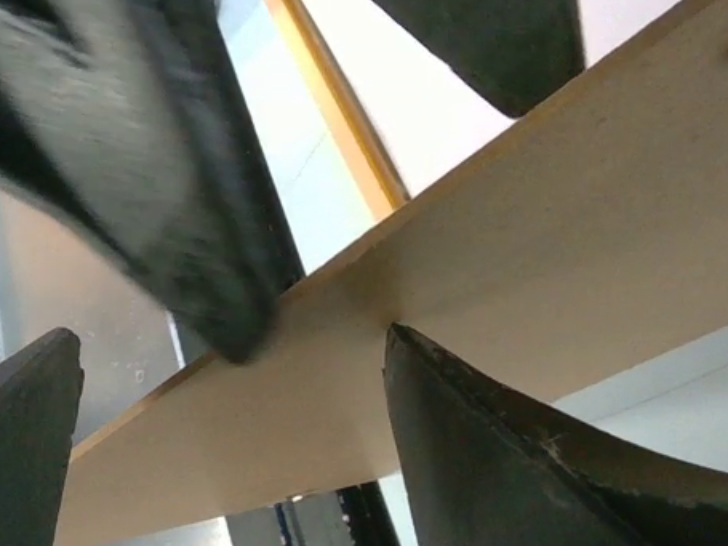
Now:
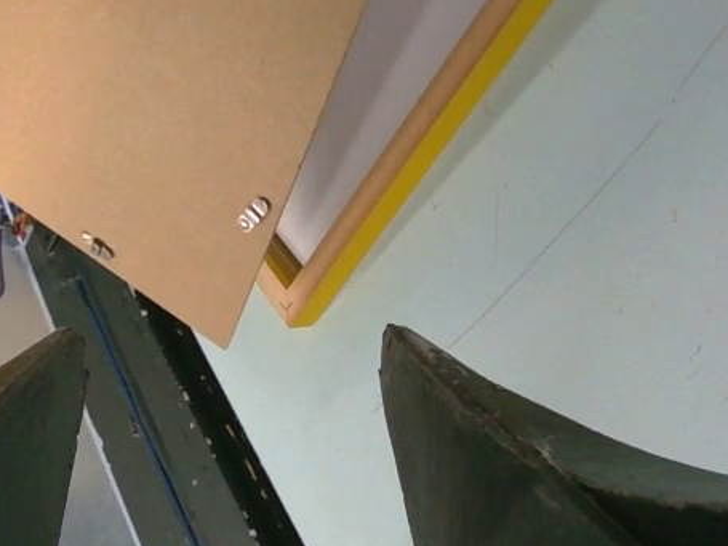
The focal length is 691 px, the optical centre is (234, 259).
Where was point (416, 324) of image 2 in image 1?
[576, 387]
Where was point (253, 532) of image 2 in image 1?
[346, 517]
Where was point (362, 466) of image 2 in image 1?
hidden
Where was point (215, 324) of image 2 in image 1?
hidden
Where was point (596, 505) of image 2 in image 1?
on the gripper
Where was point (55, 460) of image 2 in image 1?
on the gripper
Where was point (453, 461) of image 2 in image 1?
on the gripper
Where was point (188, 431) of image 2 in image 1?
hidden
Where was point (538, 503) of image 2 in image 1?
on the gripper
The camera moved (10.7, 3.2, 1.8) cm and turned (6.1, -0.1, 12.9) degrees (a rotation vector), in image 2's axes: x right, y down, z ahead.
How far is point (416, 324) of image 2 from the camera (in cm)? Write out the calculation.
Match in image 1: (576, 387)
Lens distortion: small
With the camera's turn undone = (576, 387) rotated by (-6.1, 0.1, -12.9) degrees = (613, 382)
Disparity in x = 613 - 416 = 197 px
Pixels from centre = 613 - 234 = 379 px
Depth = (focal length * move right - pixels from centre * move ahead) / disparity = (691 * 10.7 - 379 * 1.8) / 197 = (7393.7 - 682.2) / 197 = 6711.5 / 197 = 34.1 cm
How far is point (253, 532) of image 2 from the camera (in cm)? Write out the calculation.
Match in image 1: (346, 517)
Lens distortion: small
With the camera's turn undone = (346, 517) rotated by (-6.1, 0.1, -12.9) degrees = (418, 570)
Disparity in x = 418 - 253 = 165 px
Pixels from centre = 418 - 234 = 184 px
Depth = (focal length * move right - pixels from centre * move ahead) / disparity = (691 * 10.7 - 184 * 1.8) / 165 = (7393.7 - 331.2) / 165 = 7062.5 / 165 = 42.8 cm
